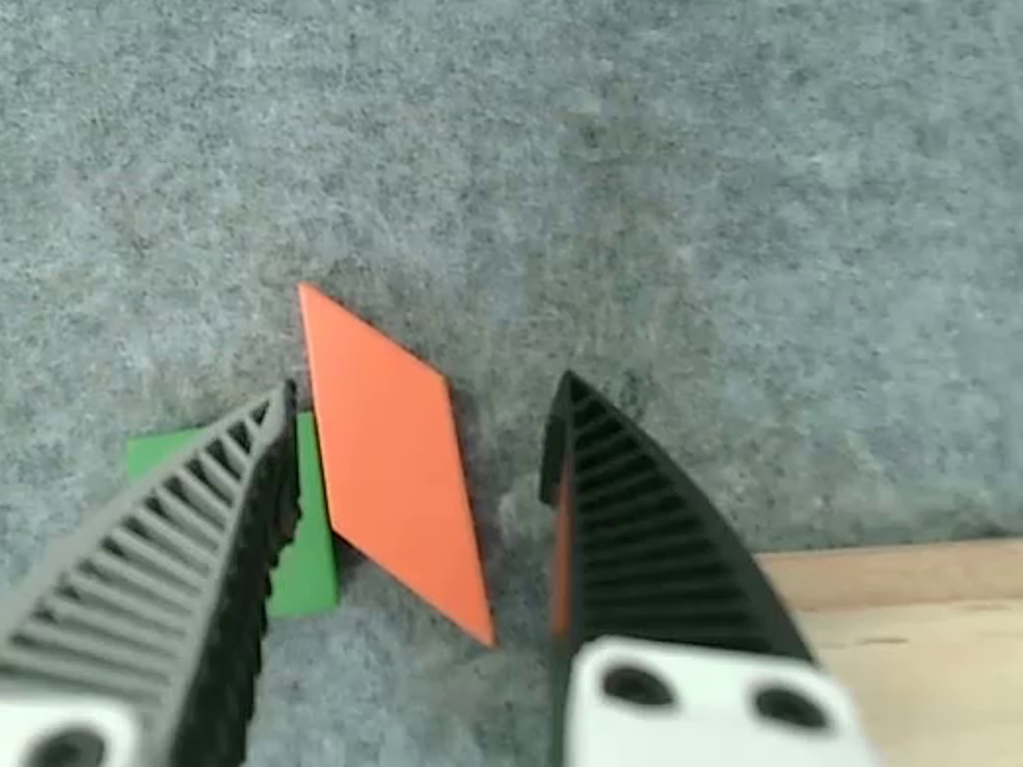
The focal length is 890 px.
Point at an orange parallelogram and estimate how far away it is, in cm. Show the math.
Position in the image: (389, 458)
Opposite edges: (324, 477), (463, 451)
Apparent span = sqrt((463 - 324)**2 + (477 - 451)**2) = 141 px
Actual span ~ 2.6 cm
Distance from the camera = focal length * actual span / apparent span = 890 * 2.6 / 141 = 16.4 cm
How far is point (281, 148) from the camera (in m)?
0.190
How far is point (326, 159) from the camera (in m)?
0.190
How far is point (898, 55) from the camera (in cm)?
19.9
